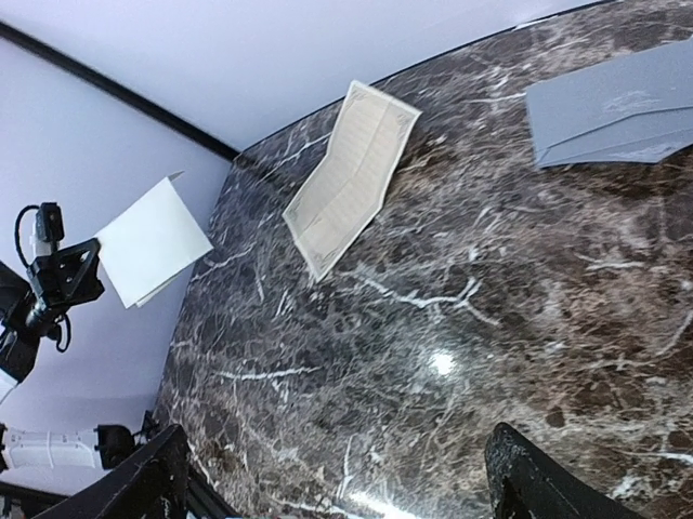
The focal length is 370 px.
### What's the planar correction from the current tool axis to the envelope at pixel (x=622, y=108)?
right: 26.6 centimeters, then up: 10.5 centimeters

### How far in the gripper's pointing direction does the envelope at pixel (x=622, y=108) lie beyond the fingertips?
23.2 centimeters

